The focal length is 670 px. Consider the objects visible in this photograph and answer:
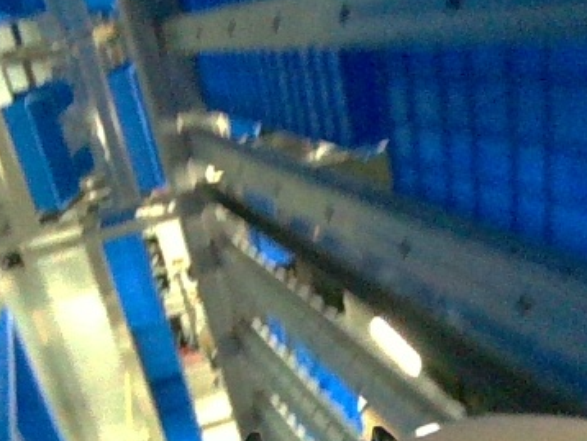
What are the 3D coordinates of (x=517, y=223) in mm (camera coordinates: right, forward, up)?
(136, 413, -3)

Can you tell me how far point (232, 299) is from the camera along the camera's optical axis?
0.984 metres

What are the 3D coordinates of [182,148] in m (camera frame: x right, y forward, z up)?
(-0.162, 0.975, 0.104)

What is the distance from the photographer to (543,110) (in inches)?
14.99

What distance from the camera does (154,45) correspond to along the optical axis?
0.917m

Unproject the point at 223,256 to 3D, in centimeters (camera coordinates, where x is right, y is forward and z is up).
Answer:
(-10.4, 97.7, -5.5)

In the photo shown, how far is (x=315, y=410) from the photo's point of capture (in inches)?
33.32

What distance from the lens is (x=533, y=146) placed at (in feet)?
1.287

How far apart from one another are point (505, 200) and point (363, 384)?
0.782 feet

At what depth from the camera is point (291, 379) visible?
2.970ft

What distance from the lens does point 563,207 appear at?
0.377 metres

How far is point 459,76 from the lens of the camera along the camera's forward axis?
0.440m

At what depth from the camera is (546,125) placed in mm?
381
